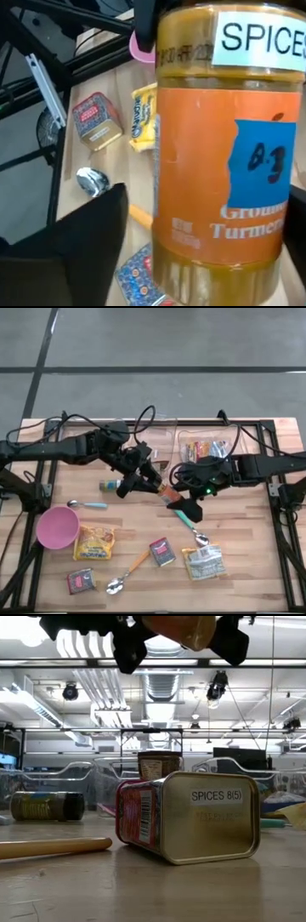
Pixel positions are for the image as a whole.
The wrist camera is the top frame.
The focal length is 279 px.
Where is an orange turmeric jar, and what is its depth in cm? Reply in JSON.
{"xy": [228, 153], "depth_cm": 7.3}
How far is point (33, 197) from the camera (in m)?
1.73
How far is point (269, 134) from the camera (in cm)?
7.4
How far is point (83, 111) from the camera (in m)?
0.49
